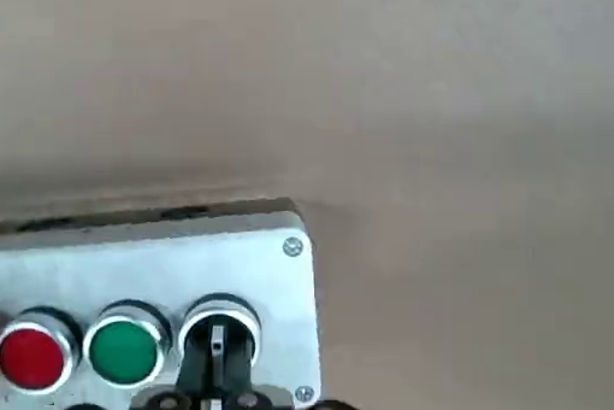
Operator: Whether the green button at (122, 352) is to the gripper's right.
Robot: no
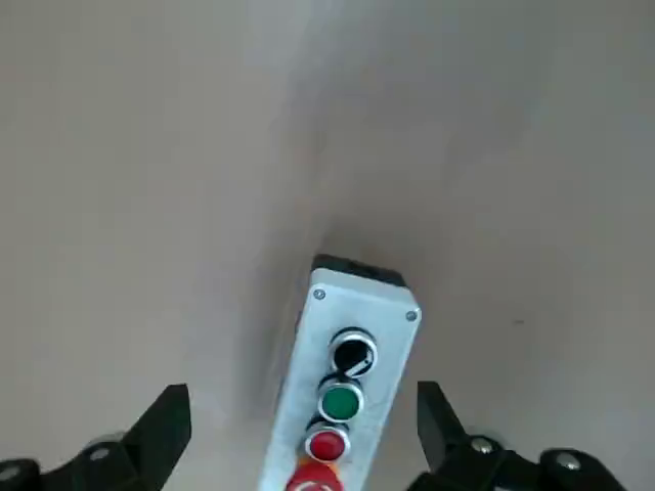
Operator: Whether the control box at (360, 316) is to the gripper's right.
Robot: yes
